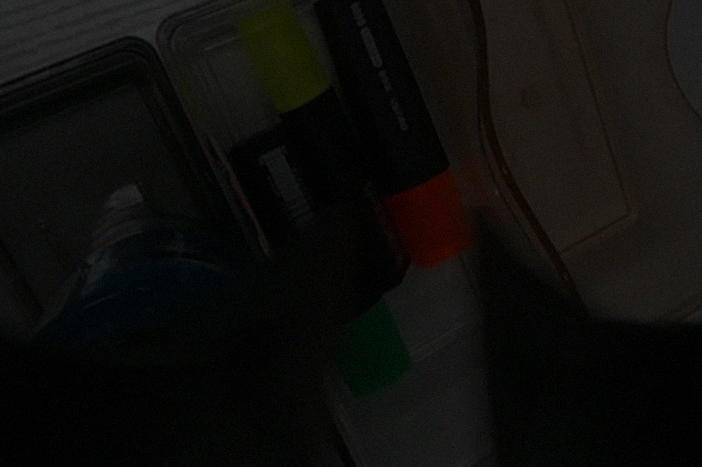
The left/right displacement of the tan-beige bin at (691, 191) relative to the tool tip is 5.0 inches right.
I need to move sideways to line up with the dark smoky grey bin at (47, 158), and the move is 4.6 inches left.
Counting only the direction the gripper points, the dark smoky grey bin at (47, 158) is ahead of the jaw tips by 1.8 inches.
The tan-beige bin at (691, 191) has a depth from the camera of 12.0 inches.
